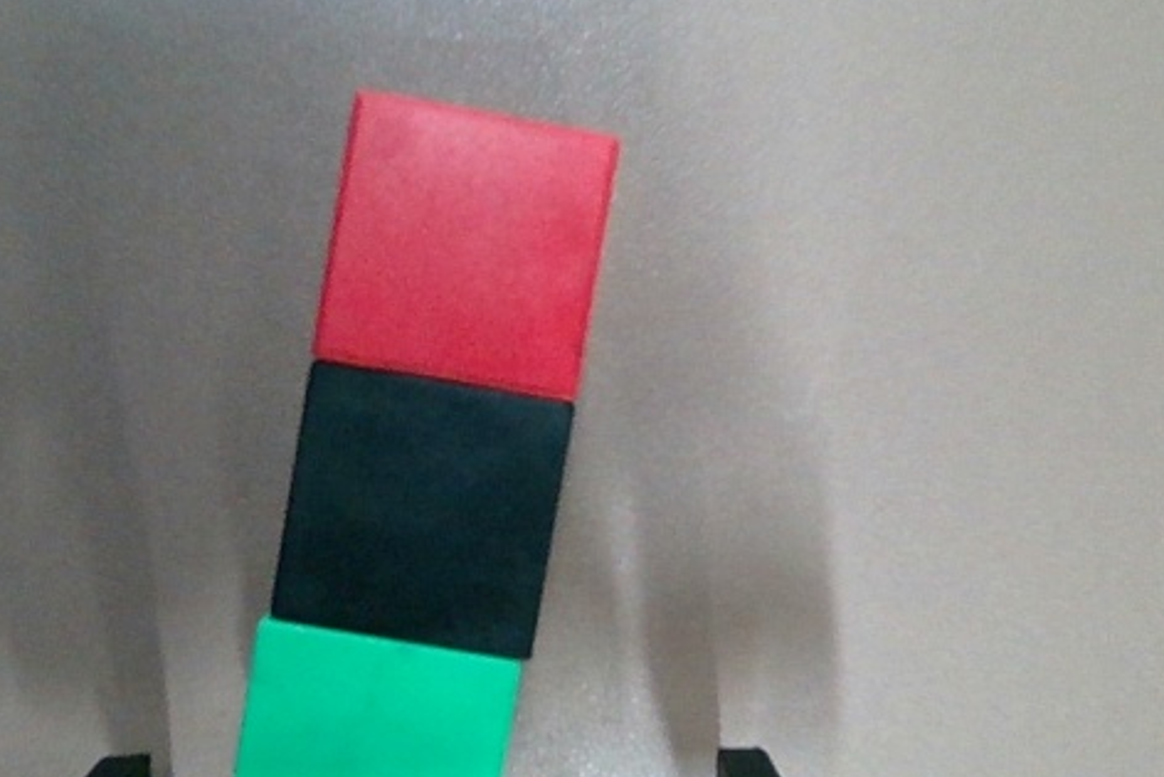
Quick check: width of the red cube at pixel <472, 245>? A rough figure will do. 3 cm
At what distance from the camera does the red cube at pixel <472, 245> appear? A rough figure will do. 11 cm
